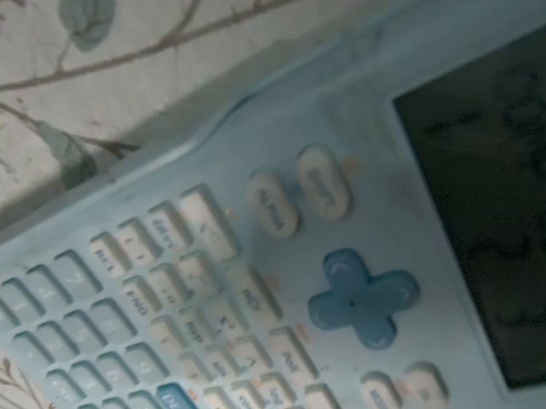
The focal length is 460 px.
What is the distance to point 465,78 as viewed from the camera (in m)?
0.065

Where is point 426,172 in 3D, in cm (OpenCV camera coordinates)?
(2.5, -0.5, 7.2)

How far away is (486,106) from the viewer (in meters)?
0.066

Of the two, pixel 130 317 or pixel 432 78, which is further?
pixel 130 317

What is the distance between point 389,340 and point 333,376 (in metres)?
0.018

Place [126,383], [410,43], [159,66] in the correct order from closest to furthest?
1. [410,43]
2. [159,66]
3. [126,383]

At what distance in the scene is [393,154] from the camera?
7.3 centimetres

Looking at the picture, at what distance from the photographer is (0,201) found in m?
0.124

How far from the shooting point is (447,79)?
0.066 metres

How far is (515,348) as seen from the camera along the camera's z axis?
0.082 m

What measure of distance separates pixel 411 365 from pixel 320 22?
0.064m

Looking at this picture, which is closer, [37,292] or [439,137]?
[439,137]

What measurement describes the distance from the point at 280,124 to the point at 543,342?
61 millimetres

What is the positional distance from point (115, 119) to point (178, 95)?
0.017m

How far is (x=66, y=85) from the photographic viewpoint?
0.337ft

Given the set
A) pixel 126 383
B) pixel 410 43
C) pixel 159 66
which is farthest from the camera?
pixel 126 383

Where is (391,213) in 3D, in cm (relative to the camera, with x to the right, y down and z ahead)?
(2.0, 0.2, 7.7)

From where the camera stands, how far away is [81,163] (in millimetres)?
111

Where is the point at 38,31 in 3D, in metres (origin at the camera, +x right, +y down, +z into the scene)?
(-0.047, -0.032, 0.099)

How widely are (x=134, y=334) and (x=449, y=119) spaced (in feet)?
0.268

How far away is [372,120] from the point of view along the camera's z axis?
0.235 ft

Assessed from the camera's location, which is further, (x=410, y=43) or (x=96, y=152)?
(x=96, y=152)
